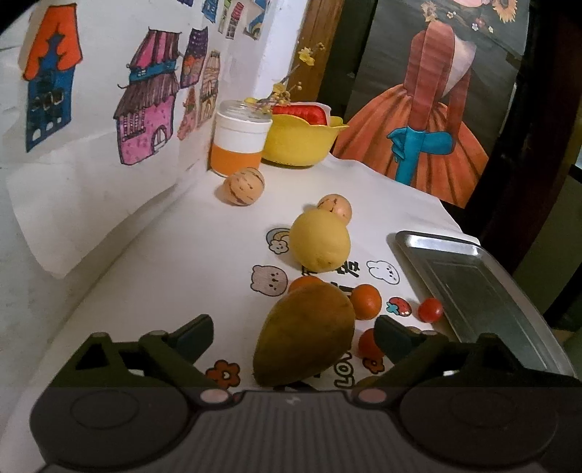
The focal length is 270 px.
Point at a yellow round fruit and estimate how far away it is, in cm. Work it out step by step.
Pixel: (320, 243)
Edges: (296, 218), (343, 262)
Apparent span = sqrt((343 - 296)**2 + (262 - 218)**2) = 64 px
Actual span ~ 5.7 cm
Distance from the camera = focal length * actual span / apparent span = 270 * 5.7 / 64 = 24.0 cm
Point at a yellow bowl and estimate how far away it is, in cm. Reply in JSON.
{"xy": [294, 142], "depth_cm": 42.3}
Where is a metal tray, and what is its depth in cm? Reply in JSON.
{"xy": [482, 299], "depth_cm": 28.4}
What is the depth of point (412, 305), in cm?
25.1
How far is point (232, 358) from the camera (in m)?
0.163
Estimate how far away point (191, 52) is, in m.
0.186
